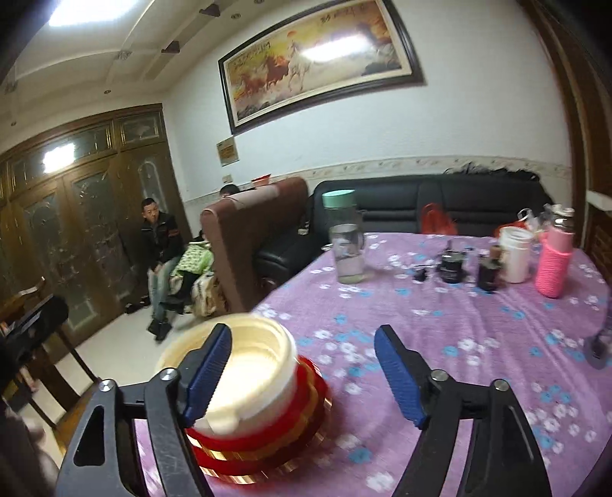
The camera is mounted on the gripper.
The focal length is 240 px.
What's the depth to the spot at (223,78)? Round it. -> ~189cm.
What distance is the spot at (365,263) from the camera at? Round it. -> ~61cm.
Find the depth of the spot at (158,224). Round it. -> ~201cm.
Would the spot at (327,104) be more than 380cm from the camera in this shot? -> No.
